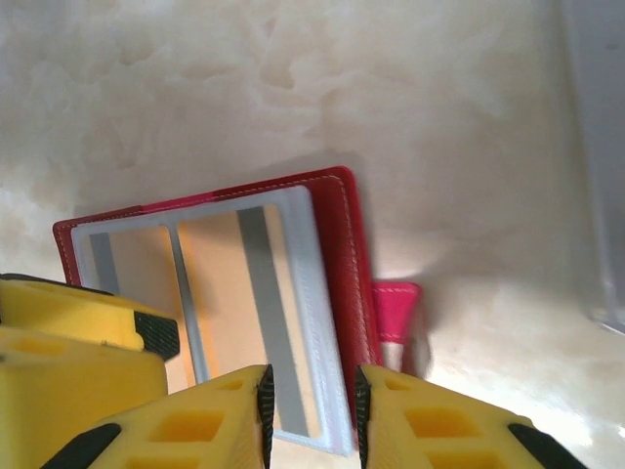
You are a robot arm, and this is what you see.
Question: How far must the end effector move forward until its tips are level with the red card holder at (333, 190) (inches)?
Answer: 2.2 in or so.

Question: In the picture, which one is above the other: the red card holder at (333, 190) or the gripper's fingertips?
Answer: In the picture, the red card holder at (333, 190) is above the gripper's fingertips.

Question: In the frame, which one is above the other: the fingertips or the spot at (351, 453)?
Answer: In the frame, the fingertips are above the spot at (351, 453).

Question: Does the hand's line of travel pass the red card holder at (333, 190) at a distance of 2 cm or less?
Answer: No

